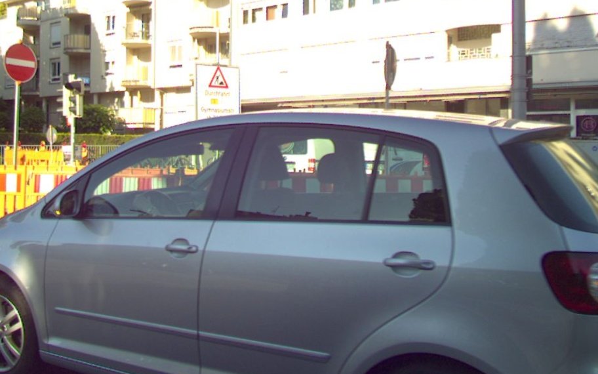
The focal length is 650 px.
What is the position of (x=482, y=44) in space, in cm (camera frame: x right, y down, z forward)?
(795, -612, 2929)

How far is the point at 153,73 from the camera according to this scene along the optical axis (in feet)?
130

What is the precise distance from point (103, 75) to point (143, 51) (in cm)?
353

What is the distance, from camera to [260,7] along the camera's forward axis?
34781mm

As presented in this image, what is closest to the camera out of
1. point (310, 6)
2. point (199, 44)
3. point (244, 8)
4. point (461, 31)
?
point (461, 31)

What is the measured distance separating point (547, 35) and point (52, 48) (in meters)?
34.8

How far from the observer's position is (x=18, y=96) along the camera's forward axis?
4701cm

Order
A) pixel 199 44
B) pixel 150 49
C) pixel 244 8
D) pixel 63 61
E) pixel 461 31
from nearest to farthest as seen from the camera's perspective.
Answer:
1. pixel 461 31
2. pixel 244 8
3. pixel 199 44
4. pixel 150 49
5. pixel 63 61

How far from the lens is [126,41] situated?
41.3 meters

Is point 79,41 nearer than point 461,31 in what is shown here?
No

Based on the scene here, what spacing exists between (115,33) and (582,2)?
92.4 ft

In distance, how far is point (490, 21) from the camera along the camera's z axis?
90.2 feet

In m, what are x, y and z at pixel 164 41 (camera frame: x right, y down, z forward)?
(-8.23, -8.68, 38.93)

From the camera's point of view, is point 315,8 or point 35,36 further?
point 35,36

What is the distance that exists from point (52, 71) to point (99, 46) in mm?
6402

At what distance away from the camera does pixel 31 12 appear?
46810 mm

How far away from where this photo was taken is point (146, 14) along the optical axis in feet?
136

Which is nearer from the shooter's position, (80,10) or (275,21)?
(275,21)

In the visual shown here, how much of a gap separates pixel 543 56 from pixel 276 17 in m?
13.9

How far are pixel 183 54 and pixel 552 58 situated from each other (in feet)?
67.1

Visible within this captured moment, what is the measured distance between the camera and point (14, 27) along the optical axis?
4921 centimetres

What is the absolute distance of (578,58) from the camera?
2589cm

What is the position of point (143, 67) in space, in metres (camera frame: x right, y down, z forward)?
(-10.28, -7.61, 41.82)
